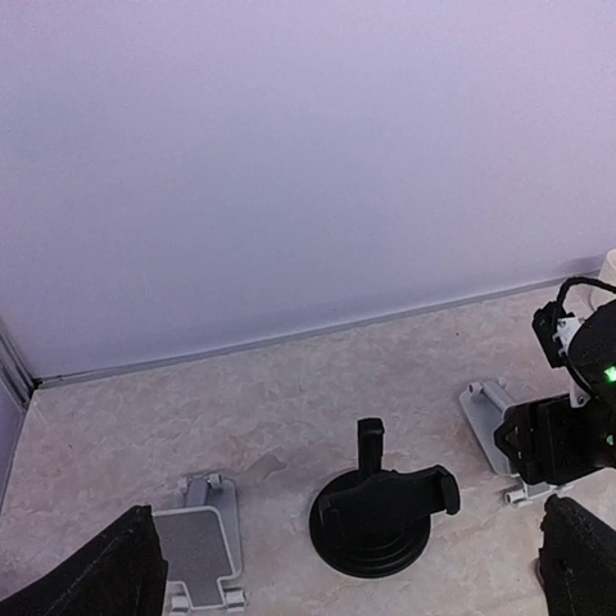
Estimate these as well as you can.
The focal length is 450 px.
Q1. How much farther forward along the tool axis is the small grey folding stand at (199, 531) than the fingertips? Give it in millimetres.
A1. 153

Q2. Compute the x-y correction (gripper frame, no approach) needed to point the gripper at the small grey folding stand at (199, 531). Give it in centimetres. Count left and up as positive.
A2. +12.0, -22.1

